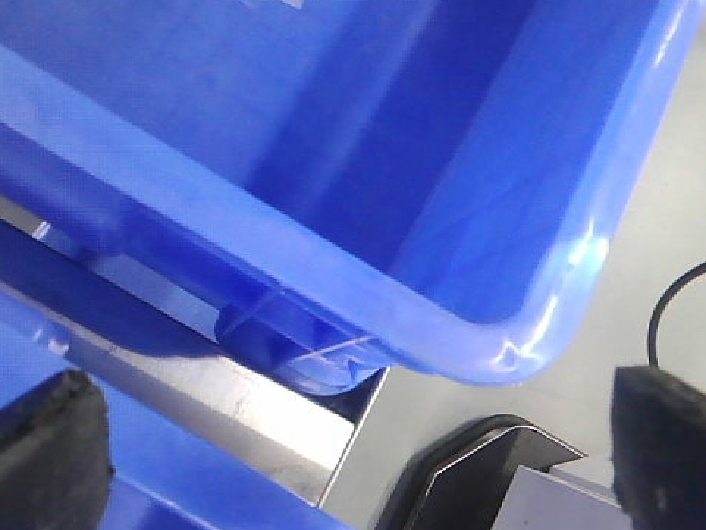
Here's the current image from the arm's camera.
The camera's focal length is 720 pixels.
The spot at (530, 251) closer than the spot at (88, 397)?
no
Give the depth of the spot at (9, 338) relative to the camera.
0.144 meters
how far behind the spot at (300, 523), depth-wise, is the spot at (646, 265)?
0.979 meters
